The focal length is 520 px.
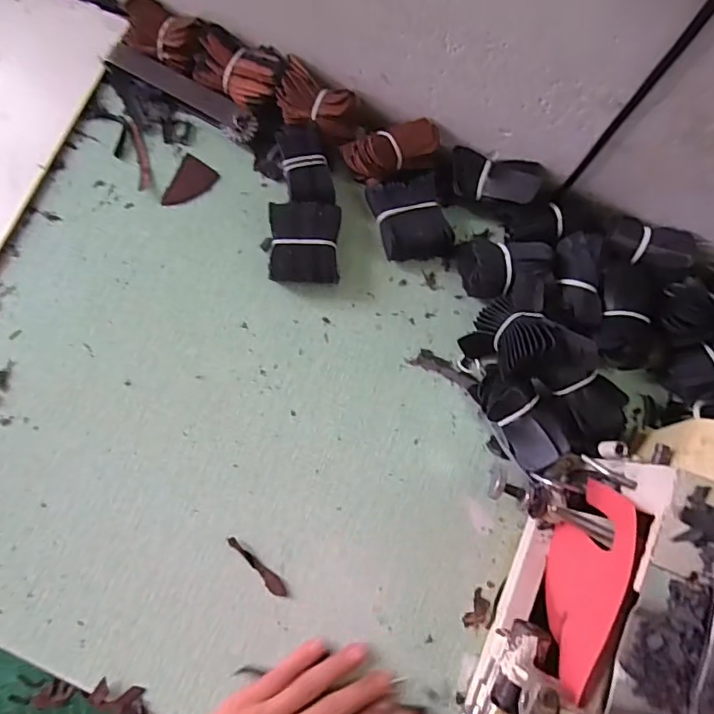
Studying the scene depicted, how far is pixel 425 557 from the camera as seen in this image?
0.435m

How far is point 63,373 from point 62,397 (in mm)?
21

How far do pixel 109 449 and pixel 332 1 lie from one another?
39.2 centimetres

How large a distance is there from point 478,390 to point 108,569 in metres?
0.339

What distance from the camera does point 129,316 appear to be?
1.495ft

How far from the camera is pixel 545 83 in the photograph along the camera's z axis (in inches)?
14.23

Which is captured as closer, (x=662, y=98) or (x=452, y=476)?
(x=662, y=98)

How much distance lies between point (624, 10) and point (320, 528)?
0.410 metres

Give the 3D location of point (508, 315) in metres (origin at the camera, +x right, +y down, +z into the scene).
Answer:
(0.124, -0.034, 0.422)

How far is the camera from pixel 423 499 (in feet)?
1.450

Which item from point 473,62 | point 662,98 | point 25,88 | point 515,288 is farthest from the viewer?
point 25,88

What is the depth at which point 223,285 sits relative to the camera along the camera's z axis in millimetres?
463

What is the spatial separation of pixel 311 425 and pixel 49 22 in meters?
0.449

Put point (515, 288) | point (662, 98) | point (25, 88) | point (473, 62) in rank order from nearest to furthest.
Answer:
point (662, 98) → point (473, 62) → point (515, 288) → point (25, 88)

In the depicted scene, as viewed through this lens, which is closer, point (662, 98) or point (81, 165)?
point (662, 98)

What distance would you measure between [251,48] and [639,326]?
418mm

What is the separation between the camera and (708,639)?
11.32 inches

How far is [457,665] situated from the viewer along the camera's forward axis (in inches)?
16.52

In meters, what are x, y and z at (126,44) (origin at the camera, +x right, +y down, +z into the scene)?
(-0.212, -0.287, 0.474)

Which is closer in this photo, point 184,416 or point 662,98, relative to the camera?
point 662,98

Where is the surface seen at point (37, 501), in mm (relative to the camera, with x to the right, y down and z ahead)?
(-265, 120, 428)

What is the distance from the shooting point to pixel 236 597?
0.421 metres

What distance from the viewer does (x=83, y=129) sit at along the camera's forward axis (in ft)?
1.556
